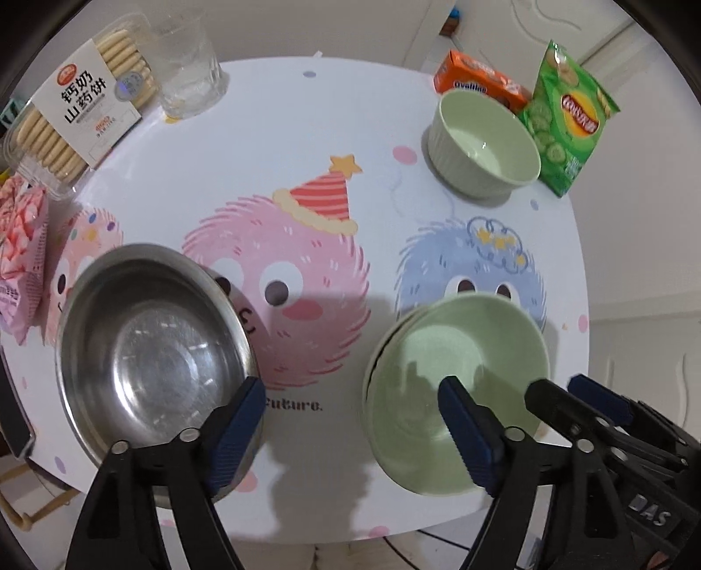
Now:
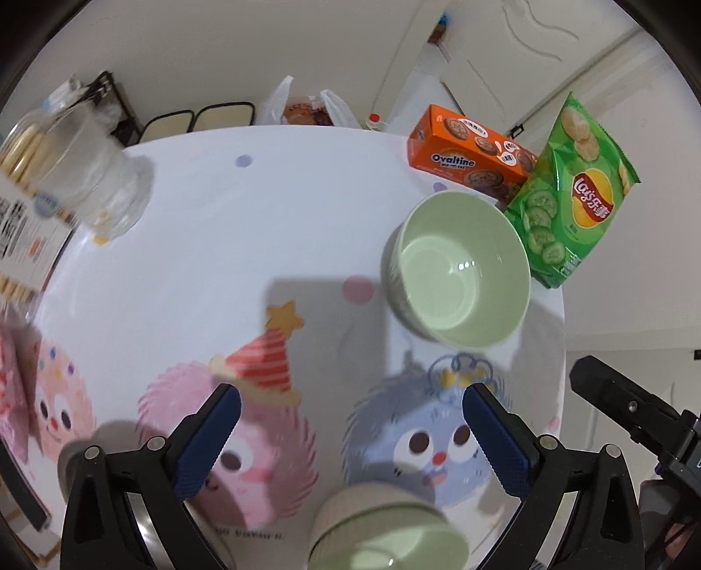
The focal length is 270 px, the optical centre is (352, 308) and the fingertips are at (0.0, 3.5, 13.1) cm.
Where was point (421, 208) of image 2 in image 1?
[449, 98]
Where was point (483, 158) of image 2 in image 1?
[492, 86]
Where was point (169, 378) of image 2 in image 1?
[228, 210]
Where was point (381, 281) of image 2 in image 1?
[423, 153]
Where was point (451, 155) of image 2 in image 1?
[468, 82]
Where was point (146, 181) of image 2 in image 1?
[224, 81]
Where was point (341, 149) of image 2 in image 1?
[384, 75]
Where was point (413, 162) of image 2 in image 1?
[439, 89]
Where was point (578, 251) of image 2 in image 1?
[577, 156]
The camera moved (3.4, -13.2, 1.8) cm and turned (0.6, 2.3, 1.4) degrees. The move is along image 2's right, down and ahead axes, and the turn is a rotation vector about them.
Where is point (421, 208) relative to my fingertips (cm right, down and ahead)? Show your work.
Same point in image 1: (449, 98)
Lens distortion: too large to triangulate
Depth ~ 16.9 cm
Right of the camera ~ 4.6 cm
Down from the camera ~ -6.7 cm
From the fingertips = (right, down, depth) - fingertips = (4.6, -6.7, 16.9) - (0.0, 3.5, 13.1) = (4.6, -10.2, 3.8) cm
Between the fingers? no
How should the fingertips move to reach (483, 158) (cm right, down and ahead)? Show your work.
Same point in image 1: (492, 86)
Lens distortion: too large to triangulate
Depth ~ 19.8 cm
Right of the camera ~ 11.9 cm
Down from the camera ~ -13.6 cm
From the fingertips = (right, down, depth) - fingertips = (11.9, -13.6, 19.8) - (0.0, 3.5, 13.1) = (11.9, -17.1, 6.7) cm
Between the fingers? no
